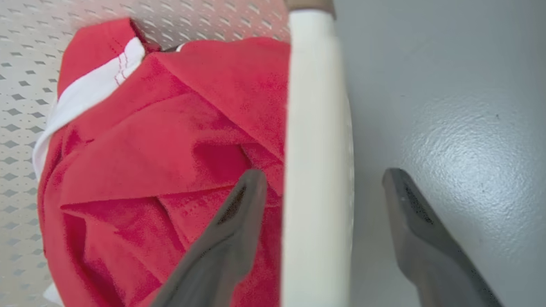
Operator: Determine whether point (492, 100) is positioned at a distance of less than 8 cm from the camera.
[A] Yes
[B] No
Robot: [B] No
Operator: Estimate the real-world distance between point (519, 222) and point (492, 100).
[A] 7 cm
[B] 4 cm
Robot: [A] 7 cm
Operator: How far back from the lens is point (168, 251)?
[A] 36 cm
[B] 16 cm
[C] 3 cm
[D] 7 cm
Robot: [B] 16 cm
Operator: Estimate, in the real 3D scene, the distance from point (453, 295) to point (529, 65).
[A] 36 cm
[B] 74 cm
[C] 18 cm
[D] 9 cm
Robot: [C] 18 cm
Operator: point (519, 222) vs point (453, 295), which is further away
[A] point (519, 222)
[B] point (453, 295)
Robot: [A] point (519, 222)
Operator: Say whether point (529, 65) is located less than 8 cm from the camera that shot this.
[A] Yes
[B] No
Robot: [B] No
